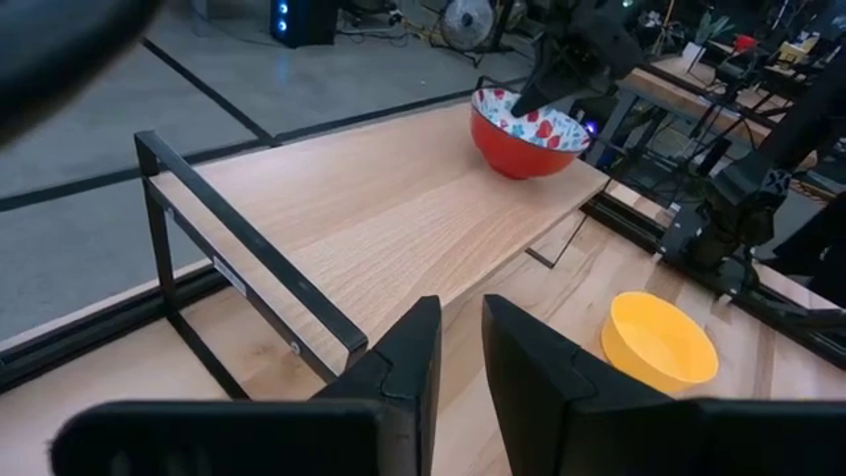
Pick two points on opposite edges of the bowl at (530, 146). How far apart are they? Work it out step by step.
Actual span: about 9.8 cm
Edge pixels: (471, 119), (573, 159)
Span in the image = sqrt((573 - 471)^2 + (159 - 119)^2) = 110 px
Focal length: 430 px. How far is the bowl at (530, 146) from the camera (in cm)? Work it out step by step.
Depth = focal length * actual span / span in the image = 430 * 9.8 / 110 = 38.3 cm
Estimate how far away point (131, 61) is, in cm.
251.6
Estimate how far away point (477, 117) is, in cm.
38.4
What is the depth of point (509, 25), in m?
4.866
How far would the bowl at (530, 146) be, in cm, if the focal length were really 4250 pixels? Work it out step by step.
Depth = focal length * actual span / span in the image = 4250 * 9.8 / 110 = 378.6 cm
